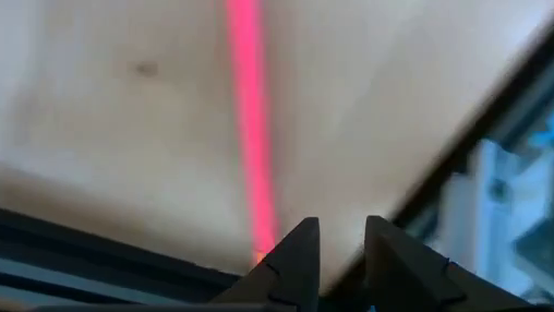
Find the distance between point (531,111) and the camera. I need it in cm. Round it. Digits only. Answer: 13
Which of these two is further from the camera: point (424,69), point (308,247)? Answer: point (424,69)
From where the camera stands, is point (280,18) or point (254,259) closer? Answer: point (280,18)
